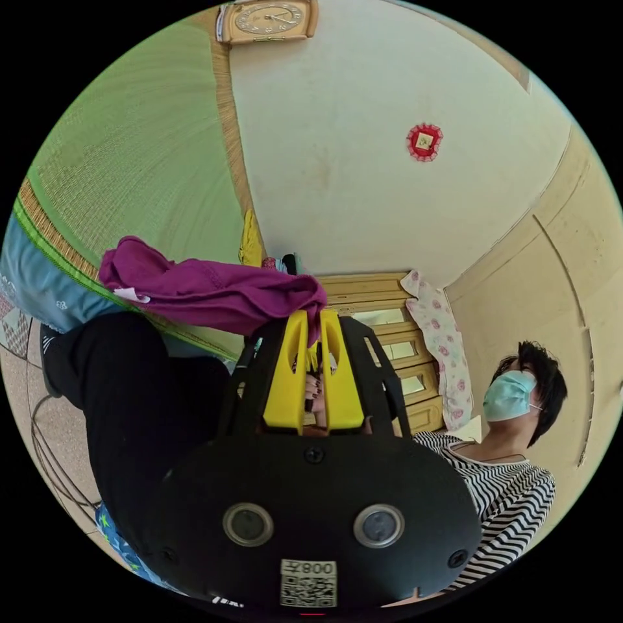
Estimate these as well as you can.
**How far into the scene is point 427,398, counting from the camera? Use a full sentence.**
Looking through the camera, point 427,398 is about 1.64 m away.

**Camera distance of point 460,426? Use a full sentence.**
Point 460,426 has a depth from the camera of 1.46 m.

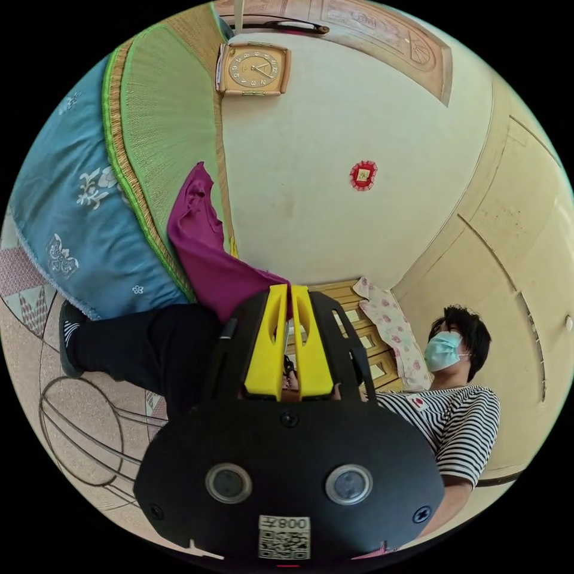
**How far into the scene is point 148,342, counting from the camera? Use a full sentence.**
Looking through the camera, point 148,342 is about 0.32 m away.

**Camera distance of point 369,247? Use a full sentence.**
Point 369,247 has a depth from the camera of 2.05 m.

